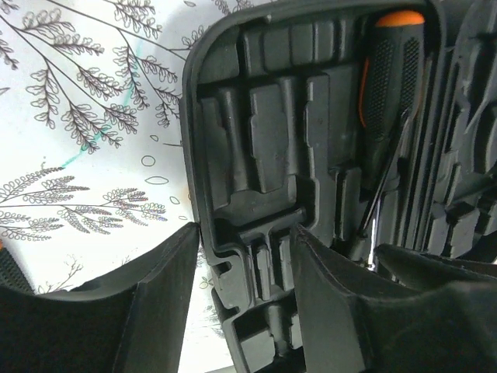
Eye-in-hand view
Pushing it toward the image centre, which direction does the black-and-orange handle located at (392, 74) go: left or right? -> left
Suppose a camera move to centre the black-and-orange handle is too small. Which side of centre will the black-and-orange handle still be on, right or left? -> right
